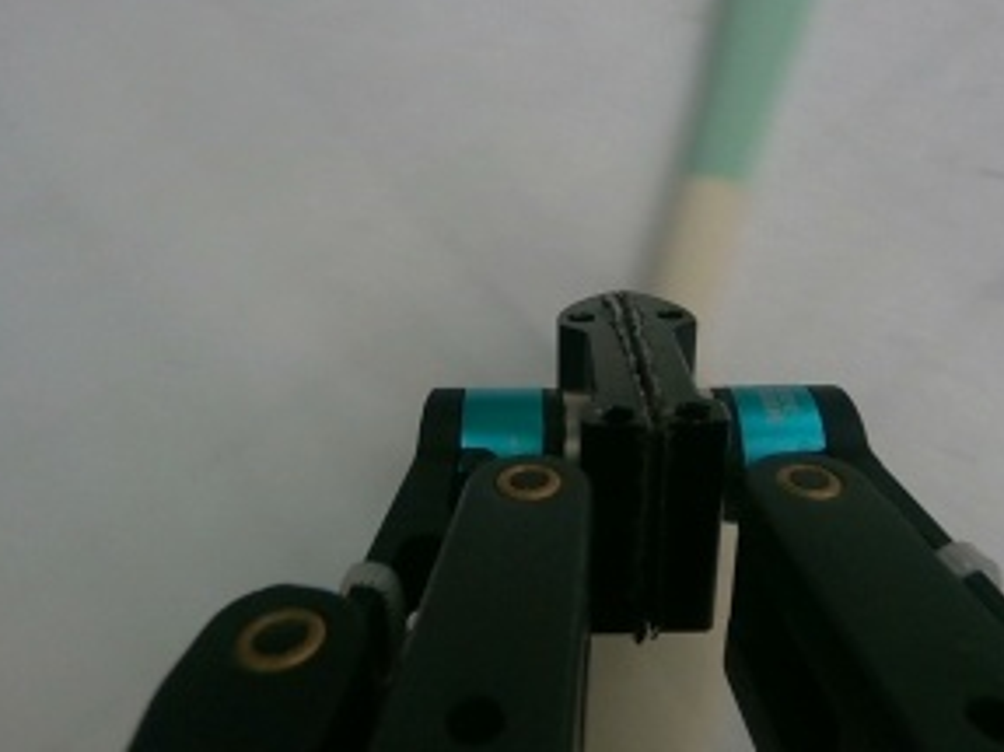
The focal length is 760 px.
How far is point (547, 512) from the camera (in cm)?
6.5
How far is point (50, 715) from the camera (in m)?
0.100
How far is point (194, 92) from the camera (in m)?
0.142
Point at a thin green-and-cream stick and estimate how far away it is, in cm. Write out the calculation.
Pixel: (708, 243)
Edges: (702, 95), (773, 115)
Size in pixels = √((773 − 702)² + (115 − 95)²) = 74 px
True size ≈ 1.4 cm
Depth = focal length × true size / size in pixels = 760 × 1.4 / 74 = 14.4 cm
